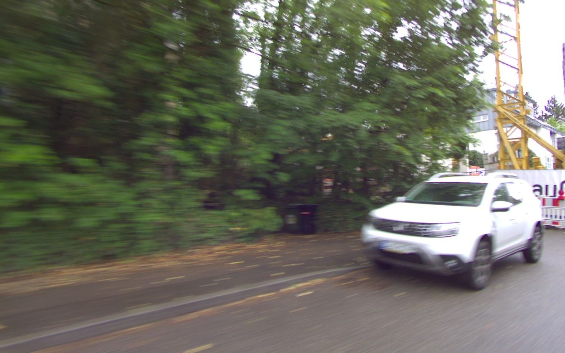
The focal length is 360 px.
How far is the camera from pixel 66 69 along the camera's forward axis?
5277mm

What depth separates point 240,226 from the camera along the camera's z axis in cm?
807

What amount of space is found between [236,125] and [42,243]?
4.65m

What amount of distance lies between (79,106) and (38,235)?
182 inches

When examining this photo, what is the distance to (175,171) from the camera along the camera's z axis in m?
7.20

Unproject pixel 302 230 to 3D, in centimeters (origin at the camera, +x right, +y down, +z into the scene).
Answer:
(66, 165, 1131)

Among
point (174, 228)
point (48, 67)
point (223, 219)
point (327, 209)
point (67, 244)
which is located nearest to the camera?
point (48, 67)

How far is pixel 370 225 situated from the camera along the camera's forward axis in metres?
5.75

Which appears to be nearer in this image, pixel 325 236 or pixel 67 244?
pixel 67 244

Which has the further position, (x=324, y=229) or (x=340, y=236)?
(x=324, y=229)

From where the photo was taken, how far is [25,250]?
559cm

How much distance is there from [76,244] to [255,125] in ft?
15.2

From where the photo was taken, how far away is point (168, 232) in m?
7.09

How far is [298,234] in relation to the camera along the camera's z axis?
10.7 meters

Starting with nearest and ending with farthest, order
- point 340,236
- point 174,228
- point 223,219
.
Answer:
point 174,228
point 223,219
point 340,236

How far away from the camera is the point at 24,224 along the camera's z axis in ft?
19.3

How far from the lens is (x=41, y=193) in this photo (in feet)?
17.6

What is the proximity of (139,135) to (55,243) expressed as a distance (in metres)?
2.26

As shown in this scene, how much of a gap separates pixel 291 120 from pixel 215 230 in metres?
3.23

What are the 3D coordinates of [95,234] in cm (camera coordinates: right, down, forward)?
(-319, 96, 627)

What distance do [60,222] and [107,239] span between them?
0.77 meters

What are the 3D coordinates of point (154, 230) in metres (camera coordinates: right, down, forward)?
(-2.40, 0.98, 6.86)
